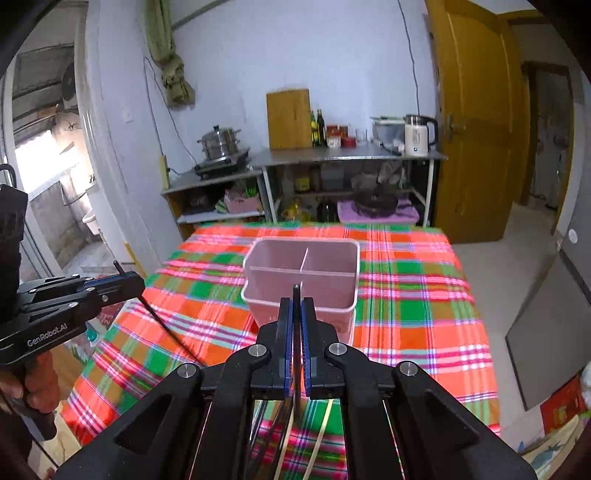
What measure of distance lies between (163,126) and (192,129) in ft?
1.10

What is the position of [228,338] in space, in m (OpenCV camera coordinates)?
(-0.112, 0.156, 0.358)

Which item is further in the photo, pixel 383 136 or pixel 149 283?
pixel 383 136

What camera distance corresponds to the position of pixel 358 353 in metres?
0.08

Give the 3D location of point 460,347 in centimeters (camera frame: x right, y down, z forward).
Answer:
(25.9, 15.5, 25.8)

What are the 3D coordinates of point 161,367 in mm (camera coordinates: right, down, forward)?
(-236, 213, 312)

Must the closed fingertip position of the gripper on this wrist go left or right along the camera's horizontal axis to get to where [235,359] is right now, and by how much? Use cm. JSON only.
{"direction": "left", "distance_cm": 2.2}

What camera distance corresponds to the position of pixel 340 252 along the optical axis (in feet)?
1.04

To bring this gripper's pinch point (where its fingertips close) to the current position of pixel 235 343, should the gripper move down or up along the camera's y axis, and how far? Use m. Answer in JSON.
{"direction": "down", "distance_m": 0.123}

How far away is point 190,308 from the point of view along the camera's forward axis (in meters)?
0.42

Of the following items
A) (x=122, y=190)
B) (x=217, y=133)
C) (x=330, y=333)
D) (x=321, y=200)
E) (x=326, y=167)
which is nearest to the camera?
(x=330, y=333)

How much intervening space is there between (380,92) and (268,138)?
0.93 m

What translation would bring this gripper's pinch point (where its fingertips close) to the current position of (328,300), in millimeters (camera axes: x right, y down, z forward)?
(47, 37, 182)

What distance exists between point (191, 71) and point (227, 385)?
2.03 m

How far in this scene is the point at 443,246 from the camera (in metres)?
0.47

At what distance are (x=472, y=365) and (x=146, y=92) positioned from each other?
1934 millimetres

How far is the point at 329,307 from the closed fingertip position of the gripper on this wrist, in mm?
202

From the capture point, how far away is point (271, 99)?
139.3cm

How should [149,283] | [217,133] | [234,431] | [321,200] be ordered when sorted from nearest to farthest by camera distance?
[234,431] → [149,283] → [217,133] → [321,200]

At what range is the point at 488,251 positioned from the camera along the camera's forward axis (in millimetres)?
1359

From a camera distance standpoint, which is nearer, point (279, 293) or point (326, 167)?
point (279, 293)

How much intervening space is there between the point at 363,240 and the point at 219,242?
39.8 cm

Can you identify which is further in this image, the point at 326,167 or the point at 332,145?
the point at 326,167

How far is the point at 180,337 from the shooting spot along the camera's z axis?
0.37 metres

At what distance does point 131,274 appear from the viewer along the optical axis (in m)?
0.15

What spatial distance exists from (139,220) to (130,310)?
103.7cm

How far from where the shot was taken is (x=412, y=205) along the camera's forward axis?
139.1 centimetres
